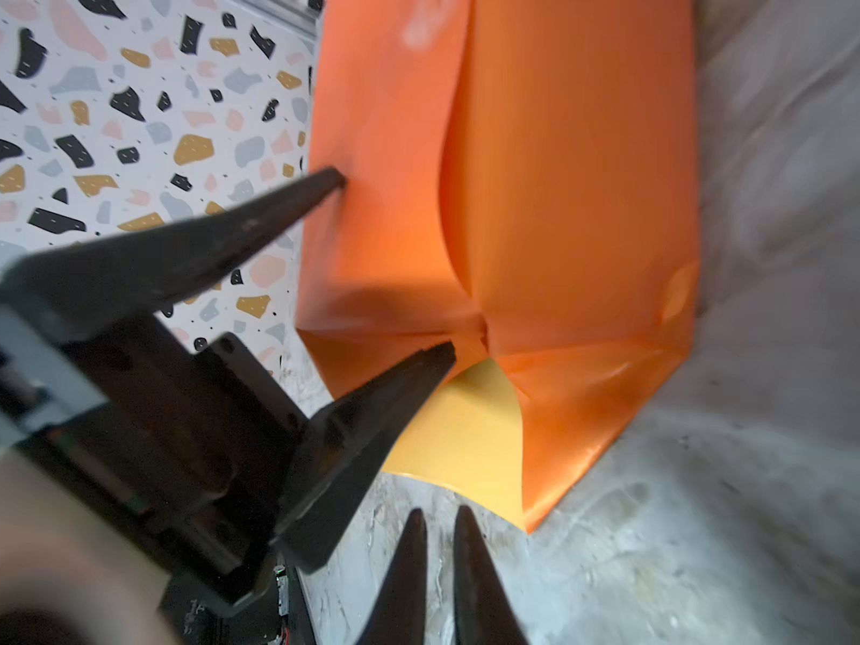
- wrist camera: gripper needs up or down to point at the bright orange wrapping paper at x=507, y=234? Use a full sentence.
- Pointing the TCP at the bright orange wrapping paper at x=507, y=234 means moving it in the image up.
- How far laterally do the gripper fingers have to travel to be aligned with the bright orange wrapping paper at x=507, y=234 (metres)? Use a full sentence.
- To line the gripper up with the bright orange wrapping paper at x=507, y=234, it needs to move 0.01 metres right.
